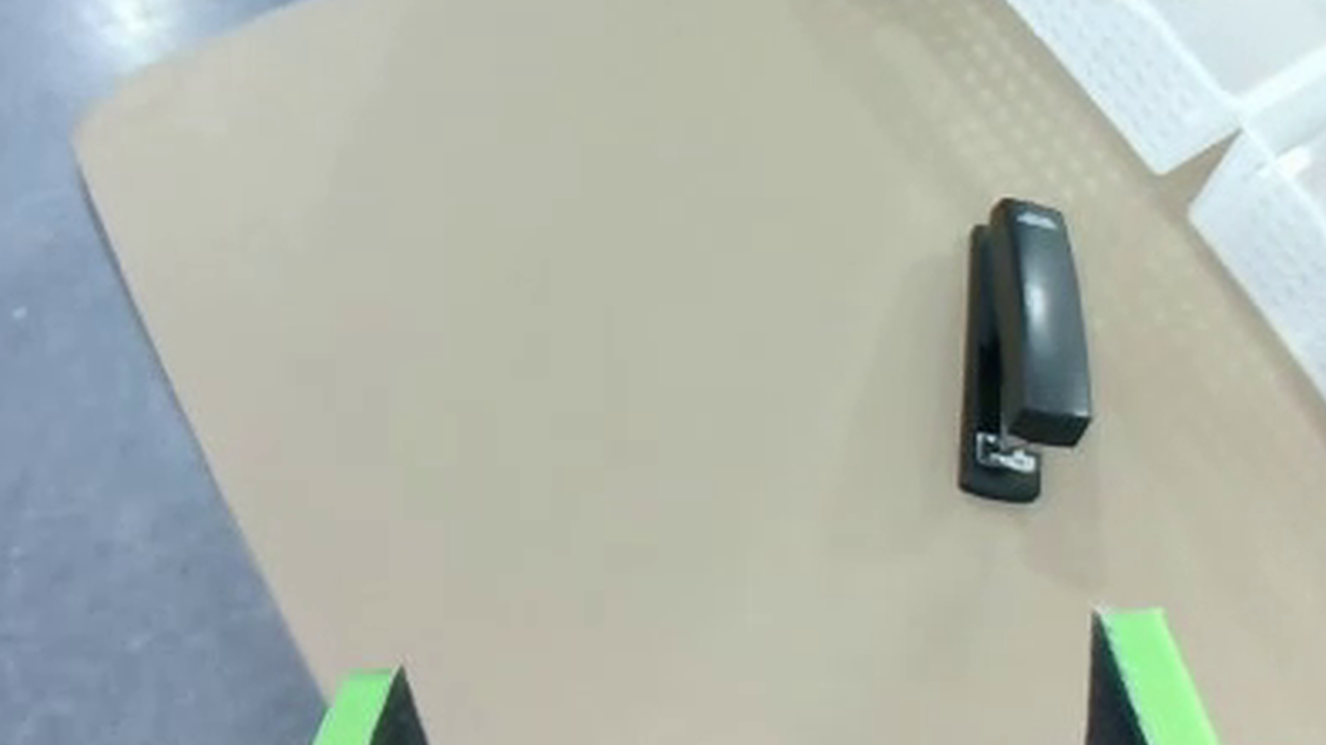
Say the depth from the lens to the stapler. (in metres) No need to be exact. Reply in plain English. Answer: Estimated at 0.43 meters.
